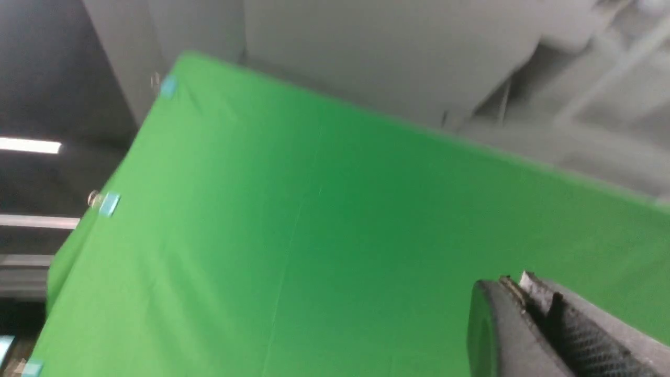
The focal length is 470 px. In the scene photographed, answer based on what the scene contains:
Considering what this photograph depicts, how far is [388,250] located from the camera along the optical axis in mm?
688

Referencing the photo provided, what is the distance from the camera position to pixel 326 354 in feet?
2.050

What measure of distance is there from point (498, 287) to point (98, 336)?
602 mm

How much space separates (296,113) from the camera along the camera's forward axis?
2.440 ft

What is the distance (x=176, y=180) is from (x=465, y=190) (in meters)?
0.434

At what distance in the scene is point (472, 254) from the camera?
2.321 feet

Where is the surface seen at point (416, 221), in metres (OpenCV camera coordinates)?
(0.120, 0.041, 0.711)

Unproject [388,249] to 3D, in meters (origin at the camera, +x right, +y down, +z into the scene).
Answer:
(0.075, 0.081, 0.688)

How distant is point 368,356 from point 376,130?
343 millimetres

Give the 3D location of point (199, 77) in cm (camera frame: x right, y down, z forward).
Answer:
(-21.4, -18.3, 74.1)

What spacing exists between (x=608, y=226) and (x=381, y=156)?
38.1 centimetres

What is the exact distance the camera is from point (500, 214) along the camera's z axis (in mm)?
737

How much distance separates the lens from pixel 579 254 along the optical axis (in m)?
0.735

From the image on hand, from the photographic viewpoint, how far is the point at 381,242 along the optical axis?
690mm

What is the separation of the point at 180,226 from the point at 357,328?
0.279m

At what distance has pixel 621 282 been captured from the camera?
731 millimetres

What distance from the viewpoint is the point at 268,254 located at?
2.151 ft

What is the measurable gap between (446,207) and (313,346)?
28.8 cm
